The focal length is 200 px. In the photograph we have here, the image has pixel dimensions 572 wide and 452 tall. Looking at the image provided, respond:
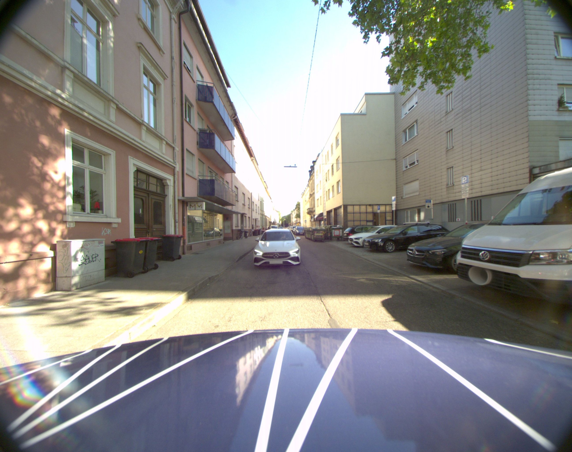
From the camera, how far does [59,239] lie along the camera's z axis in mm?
4481

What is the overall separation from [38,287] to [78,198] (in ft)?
8.51

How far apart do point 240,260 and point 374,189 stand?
714 inches

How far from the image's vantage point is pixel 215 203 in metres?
14.1

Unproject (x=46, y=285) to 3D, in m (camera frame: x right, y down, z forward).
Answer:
(-5.00, 1.20, 4.17)

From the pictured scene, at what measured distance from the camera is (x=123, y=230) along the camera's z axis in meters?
6.27

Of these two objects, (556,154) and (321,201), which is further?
(321,201)

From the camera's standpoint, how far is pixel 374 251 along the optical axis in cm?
1101

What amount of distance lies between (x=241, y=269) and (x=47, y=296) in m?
5.00

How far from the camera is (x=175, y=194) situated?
898 centimetres

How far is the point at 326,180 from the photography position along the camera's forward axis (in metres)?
30.2

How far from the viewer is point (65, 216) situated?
4.60 m

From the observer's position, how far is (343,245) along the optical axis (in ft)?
51.8

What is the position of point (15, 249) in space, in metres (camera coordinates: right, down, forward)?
(-5.08, 0.41, 3.76)

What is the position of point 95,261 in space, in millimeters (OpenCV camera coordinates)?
(-4662, 803, 4892)

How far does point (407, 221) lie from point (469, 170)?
7.97 metres

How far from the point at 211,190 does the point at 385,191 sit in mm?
18692

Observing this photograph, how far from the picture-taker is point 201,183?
1152cm

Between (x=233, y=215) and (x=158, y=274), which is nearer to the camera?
(x=158, y=274)

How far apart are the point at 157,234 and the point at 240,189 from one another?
15258mm

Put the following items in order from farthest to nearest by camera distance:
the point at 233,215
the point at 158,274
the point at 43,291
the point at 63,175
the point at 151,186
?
the point at 233,215, the point at 151,186, the point at 158,274, the point at 63,175, the point at 43,291

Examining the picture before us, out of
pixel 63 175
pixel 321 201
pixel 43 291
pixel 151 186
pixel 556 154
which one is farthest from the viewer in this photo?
pixel 321 201

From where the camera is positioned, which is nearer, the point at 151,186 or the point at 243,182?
the point at 151,186
